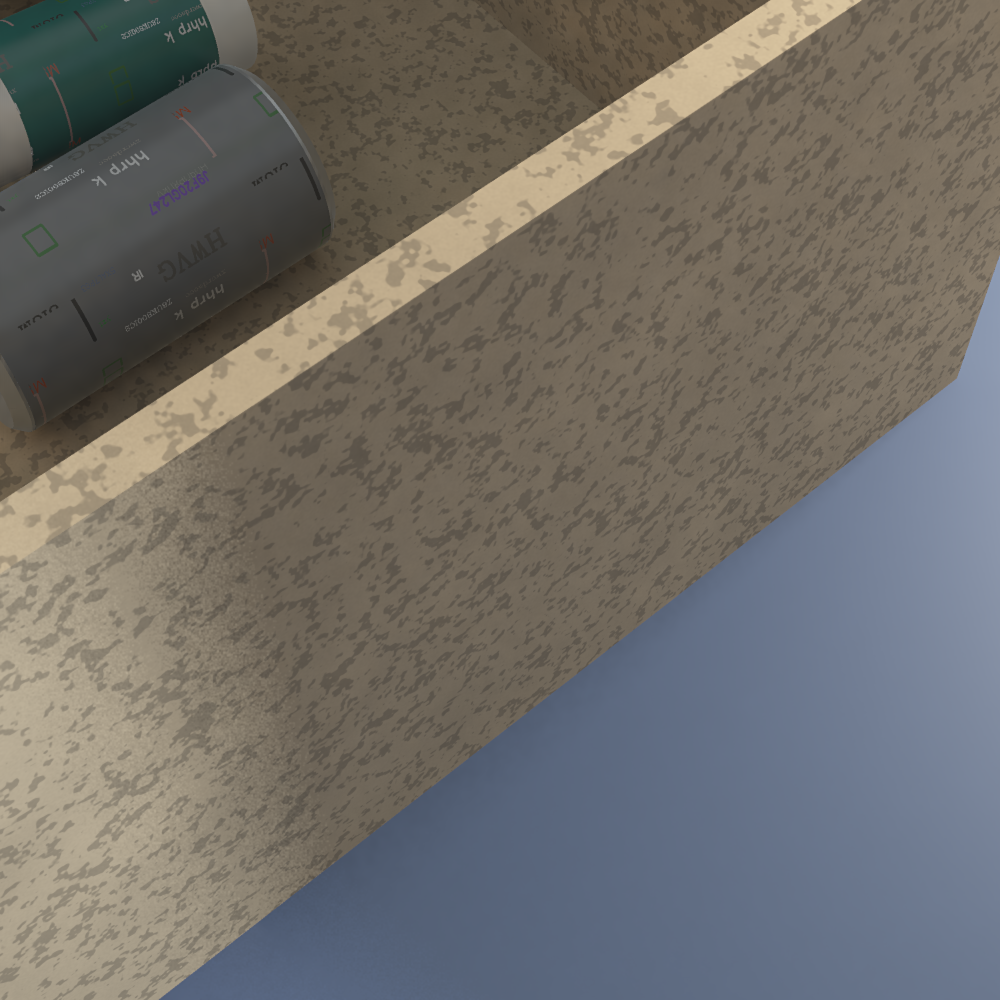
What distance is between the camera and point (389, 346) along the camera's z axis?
0.339 m

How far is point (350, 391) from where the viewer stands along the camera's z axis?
341 millimetres

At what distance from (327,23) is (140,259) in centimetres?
16.8

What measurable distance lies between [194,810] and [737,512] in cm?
19.2

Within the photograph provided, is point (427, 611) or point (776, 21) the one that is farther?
point (427, 611)

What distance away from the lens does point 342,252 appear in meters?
0.615

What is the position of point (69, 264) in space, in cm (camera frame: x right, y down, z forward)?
(-12.6, -6.9, 53.6)

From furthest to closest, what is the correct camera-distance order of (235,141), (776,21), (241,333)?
(241,333), (235,141), (776,21)

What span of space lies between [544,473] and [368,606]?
0.170 ft

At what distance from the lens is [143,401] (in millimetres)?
585

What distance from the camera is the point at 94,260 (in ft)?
1.769

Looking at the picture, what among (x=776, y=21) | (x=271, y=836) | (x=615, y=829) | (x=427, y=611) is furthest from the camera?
(x=615, y=829)

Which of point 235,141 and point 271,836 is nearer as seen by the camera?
point 271,836

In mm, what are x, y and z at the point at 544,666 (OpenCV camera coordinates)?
(12, 47, 513)

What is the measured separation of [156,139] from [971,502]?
0.896 ft

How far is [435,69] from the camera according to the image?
0.657 meters

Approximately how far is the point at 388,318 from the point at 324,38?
36.3 centimetres

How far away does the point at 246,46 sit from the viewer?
596 millimetres

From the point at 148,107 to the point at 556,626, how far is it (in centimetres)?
21.3

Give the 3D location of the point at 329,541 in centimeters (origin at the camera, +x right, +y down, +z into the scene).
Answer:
(-3.5, 0.9, 37.6)

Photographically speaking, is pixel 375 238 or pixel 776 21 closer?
pixel 776 21

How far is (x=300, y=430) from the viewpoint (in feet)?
1.109

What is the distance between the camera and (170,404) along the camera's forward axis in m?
0.322
